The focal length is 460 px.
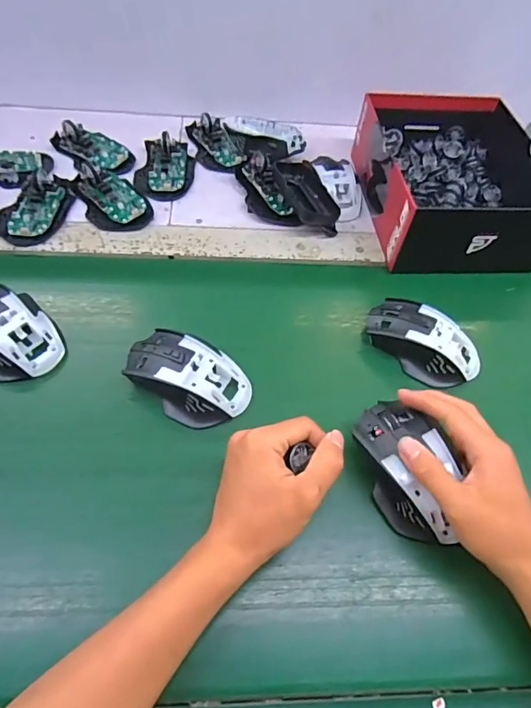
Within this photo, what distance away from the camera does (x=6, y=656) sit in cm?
29.7

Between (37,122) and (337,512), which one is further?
(37,122)

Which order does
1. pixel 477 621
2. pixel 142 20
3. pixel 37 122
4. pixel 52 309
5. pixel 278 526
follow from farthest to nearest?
1. pixel 142 20
2. pixel 37 122
3. pixel 52 309
4. pixel 477 621
5. pixel 278 526

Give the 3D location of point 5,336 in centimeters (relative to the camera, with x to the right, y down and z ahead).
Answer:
(-23.0, -1.6, 40.9)

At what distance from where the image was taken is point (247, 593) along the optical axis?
0.33m

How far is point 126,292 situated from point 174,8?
118.4cm

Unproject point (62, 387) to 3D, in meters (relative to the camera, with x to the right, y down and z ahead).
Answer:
(-0.186, 0.031, 0.422)

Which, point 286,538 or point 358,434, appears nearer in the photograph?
point 286,538

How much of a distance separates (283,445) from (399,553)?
0.13 m

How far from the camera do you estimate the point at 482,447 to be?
1.099ft

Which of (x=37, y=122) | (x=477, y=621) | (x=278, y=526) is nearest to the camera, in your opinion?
(x=278, y=526)

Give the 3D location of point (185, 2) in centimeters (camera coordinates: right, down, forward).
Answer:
(-22.0, -96.7, 127.0)

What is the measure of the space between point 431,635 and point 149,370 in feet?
0.97

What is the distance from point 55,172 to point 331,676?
611 millimetres

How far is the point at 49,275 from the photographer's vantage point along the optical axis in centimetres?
48.9

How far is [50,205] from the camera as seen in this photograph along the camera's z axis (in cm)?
54.4

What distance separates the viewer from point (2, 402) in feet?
1.32

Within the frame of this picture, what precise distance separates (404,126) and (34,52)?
102.1 cm

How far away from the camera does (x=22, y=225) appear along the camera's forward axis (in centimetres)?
52.0

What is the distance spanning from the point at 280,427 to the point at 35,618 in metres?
0.21

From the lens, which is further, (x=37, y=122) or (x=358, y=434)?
(x=37, y=122)

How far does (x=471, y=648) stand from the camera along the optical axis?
33.0 cm

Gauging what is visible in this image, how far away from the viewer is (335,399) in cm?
50.7
